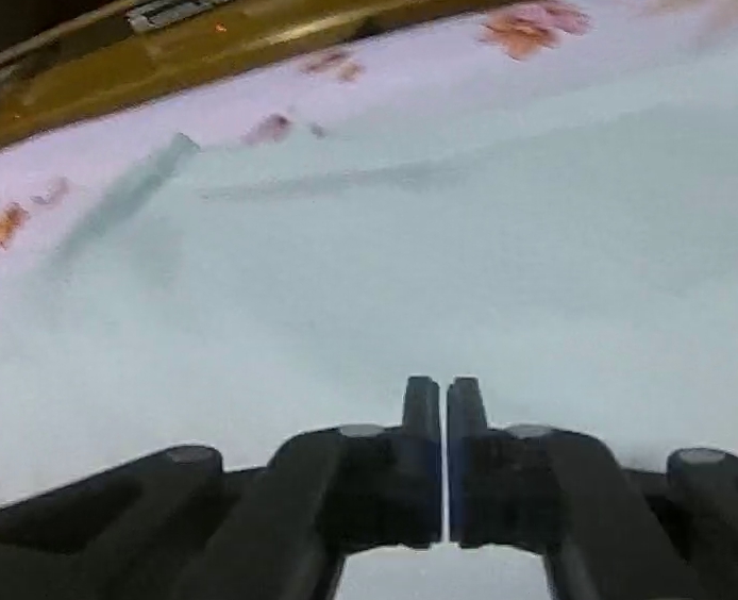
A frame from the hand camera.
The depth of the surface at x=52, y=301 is 422 millimeters.
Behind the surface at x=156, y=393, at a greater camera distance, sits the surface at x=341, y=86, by 151 millimeters.
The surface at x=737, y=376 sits 214 millimeters from the camera.
